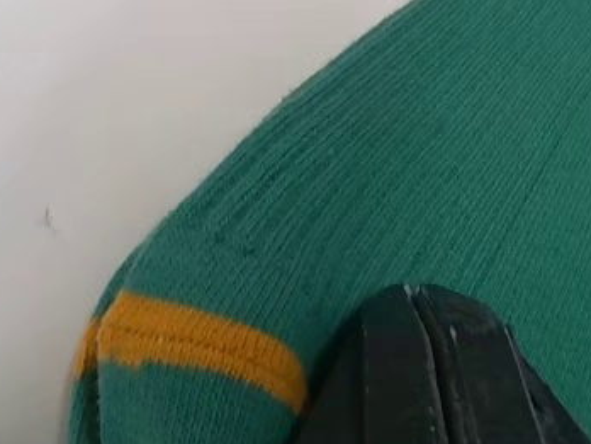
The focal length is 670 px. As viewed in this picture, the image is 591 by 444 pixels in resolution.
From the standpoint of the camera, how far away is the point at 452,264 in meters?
0.099

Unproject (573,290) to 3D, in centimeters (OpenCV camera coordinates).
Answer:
(4.4, 1.1, 10.2)

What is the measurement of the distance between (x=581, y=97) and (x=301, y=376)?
3.15 inches

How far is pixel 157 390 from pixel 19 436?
0.083ft

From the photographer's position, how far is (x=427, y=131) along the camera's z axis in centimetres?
10.9

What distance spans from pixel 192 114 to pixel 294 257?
4.2cm

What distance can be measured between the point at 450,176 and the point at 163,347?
0.176 ft

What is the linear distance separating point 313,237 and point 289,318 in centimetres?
1.3

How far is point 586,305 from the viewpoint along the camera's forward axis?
4.00 inches

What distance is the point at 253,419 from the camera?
0.077 metres

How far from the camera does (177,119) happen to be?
119mm

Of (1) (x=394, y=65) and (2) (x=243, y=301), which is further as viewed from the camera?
(1) (x=394, y=65)

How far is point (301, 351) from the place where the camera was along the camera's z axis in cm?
8.3

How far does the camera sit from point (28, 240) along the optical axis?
0.342 ft

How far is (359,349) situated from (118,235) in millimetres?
48

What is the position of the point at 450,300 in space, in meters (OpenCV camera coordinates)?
(0.020, 0.010, 0.084)

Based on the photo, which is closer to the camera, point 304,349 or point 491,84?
point 304,349

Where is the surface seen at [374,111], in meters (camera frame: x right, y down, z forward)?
(0.013, -0.018, 0.108)

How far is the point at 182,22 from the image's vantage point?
0.434 ft

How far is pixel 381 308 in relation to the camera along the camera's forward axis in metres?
0.083
